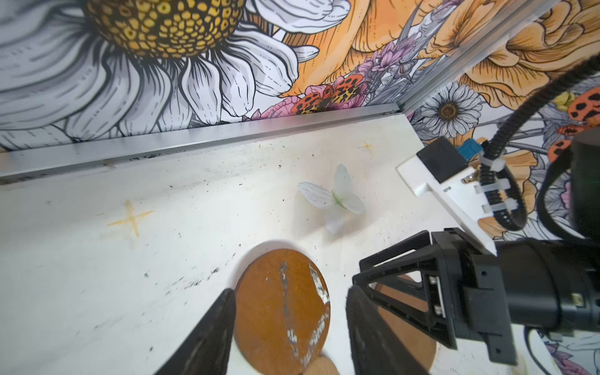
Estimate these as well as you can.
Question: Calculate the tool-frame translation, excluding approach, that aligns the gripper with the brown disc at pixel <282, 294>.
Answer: 0.009 m to the left and 0.113 m down.

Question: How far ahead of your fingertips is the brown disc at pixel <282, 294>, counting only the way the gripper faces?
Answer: About 0.087 m.

